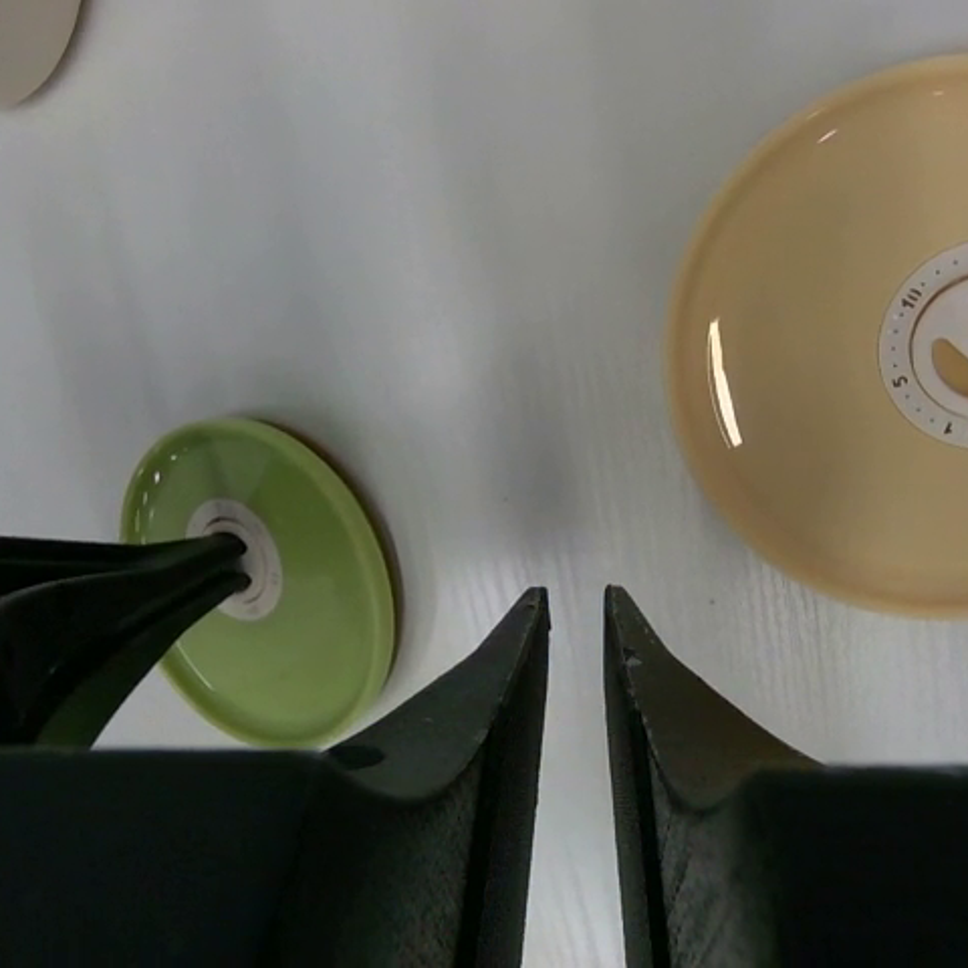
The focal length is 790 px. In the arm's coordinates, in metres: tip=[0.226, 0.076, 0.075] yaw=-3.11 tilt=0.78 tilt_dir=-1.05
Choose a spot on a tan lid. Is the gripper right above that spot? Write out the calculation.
Tan lid: at (950, 364)
Where the gripper would land: (676, 523)
Gap right in the picture ≈ 0.061 m
Gap up in the picture ≈ 0.044 m
Picture right, in the arm's axes = (cos(yaw), sin(yaw)) = (cos(-3.11), sin(-3.11)) = (-1.000, -0.032)
Picture up, in the arm's axes = (-sin(yaw), cos(yaw)) = (0.032, -1.000)
Move = gap right × picture right + gap up × picture up = 0.061 × (-1.000, -0.032) + 0.044 × (0.032, -1.000) = (-0.060, -0.046) m
Goal = tip + move = (0.226, 0.076) + (-0.060, -0.046) = (0.166, 0.030) m
Length of the move = √((-0.060)² + (-0.046)²) = 0.076 m
Lined up (within 0.02 m)? 0.076 ≥ 0.02, so no
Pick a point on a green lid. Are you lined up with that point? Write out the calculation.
Green lid: at (289, 664)
Where the gripper would land: (676, 523)
Gap right in the picture ≈ -0.133 m
Gap up in the picture ≈ -0.063 m
Picture right, in the arm's axes = (cos(yaw), sin(yaw)) = (cos(-3.11), sin(-3.11)) = (-1.000, -0.032)
Picture up, in the arm's axes = (-sin(yaw), cos(yaw)) = (0.032, -1.000)
Move = gap right × picture right + gap up × picture up = -0.133 × (-1.000, -0.032) + (-0.063) × (0.032, -1.000) = (0.131, 0.067) m
Goal = tip + move = (0.226, 0.076) + (0.131, 0.067) = (0.357, 0.143) m
Length of the move = √(0.131² + 0.067²) = 0.147 m
Lined up (within 0.02 m)? 0.147 ≥ 0.02, so no
